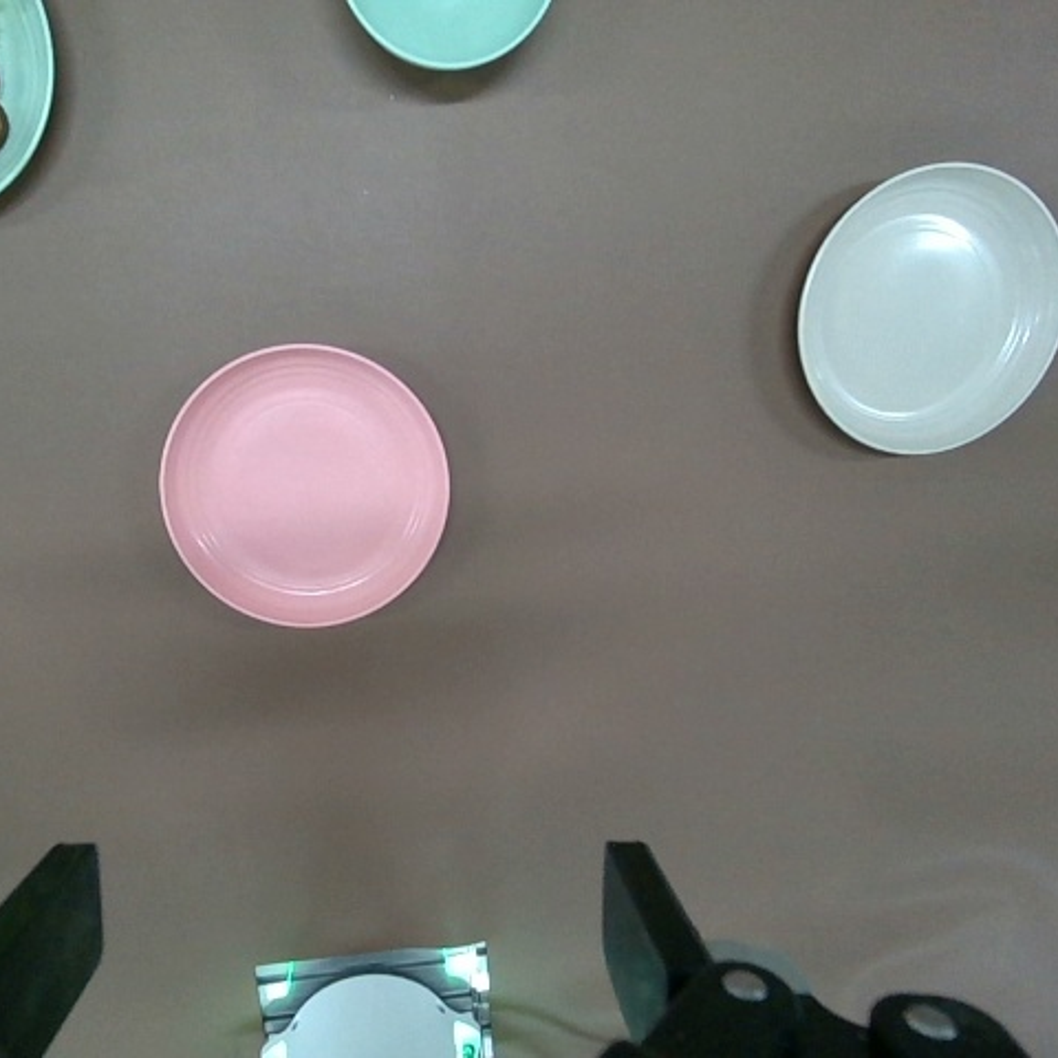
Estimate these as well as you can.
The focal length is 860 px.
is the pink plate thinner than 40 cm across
yes
